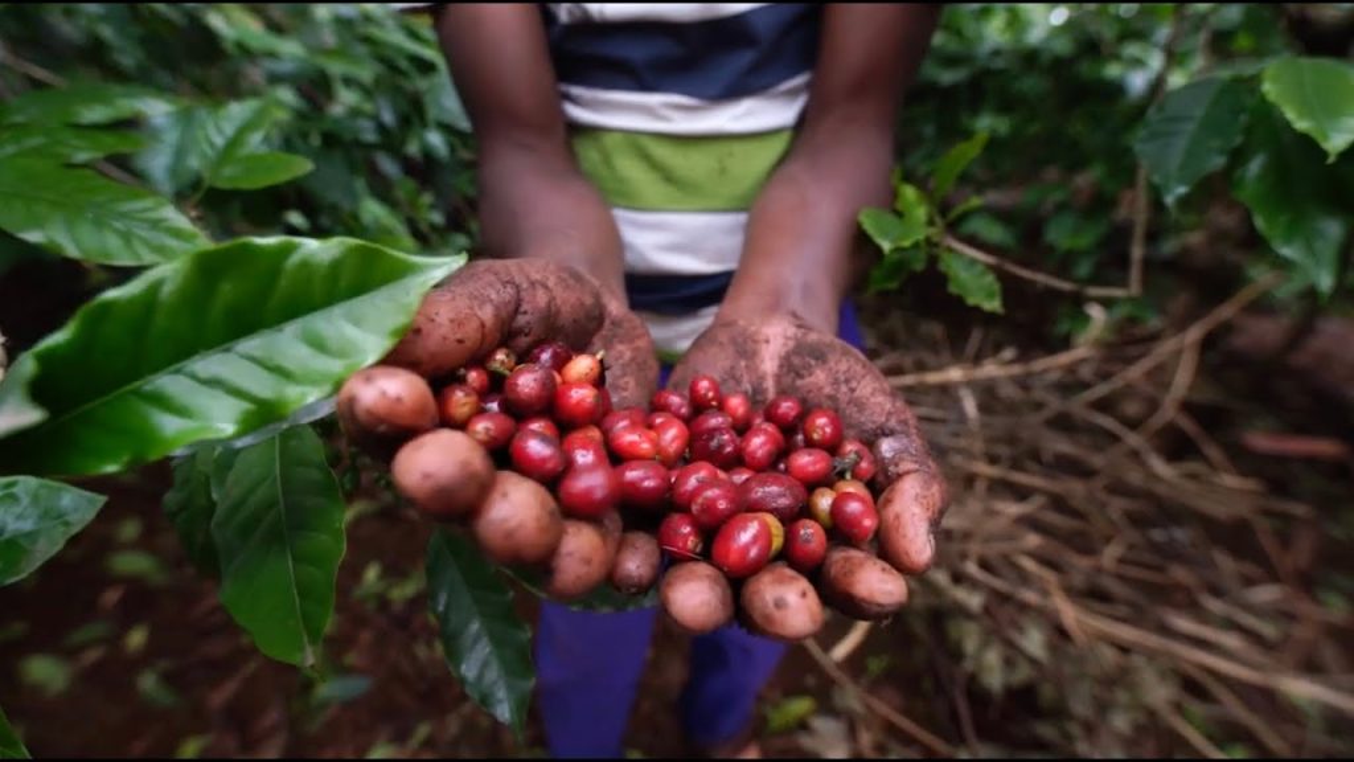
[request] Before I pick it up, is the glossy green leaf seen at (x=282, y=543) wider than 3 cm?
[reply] Yes
